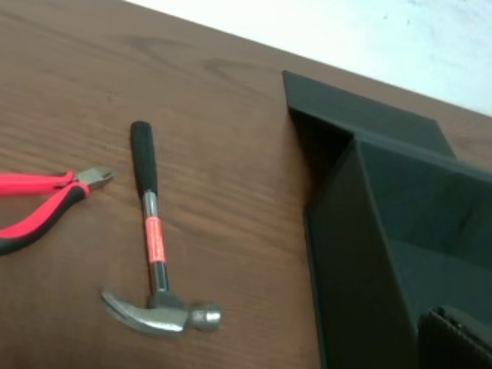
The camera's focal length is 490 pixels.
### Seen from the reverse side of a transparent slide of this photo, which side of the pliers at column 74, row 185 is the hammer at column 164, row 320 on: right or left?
left

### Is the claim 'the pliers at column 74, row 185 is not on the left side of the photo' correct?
no

